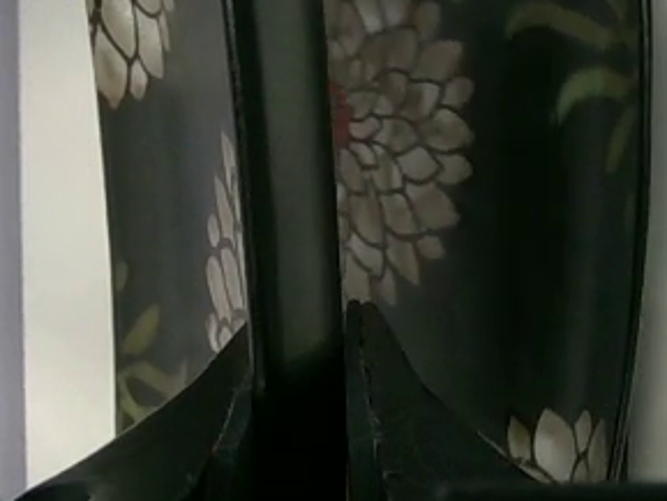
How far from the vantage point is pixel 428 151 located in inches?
10.48

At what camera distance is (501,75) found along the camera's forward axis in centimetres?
24.0

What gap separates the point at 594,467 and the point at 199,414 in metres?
0.153

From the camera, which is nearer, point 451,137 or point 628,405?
point 628,405

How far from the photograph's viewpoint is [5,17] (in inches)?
23.30

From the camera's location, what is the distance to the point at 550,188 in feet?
0.761

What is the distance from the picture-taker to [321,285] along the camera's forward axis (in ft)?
0.352

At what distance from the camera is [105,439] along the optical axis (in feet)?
1.578

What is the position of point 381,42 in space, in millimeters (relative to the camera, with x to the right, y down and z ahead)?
(15, -63, 274)

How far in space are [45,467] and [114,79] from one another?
365 millimetres

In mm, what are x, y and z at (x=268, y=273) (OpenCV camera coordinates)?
(-7, 2, 100)

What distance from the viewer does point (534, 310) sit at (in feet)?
0.779

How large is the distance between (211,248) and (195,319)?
0.91 inches

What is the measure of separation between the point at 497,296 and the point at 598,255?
3.4 cm

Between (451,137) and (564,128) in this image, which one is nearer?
(564,128)

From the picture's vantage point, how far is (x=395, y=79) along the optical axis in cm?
27.3

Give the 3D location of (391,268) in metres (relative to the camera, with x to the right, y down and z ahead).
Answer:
(0.018, 0.005, 0.282)

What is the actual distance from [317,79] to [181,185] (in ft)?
0.428

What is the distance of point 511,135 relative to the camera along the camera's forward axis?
0.790 feet
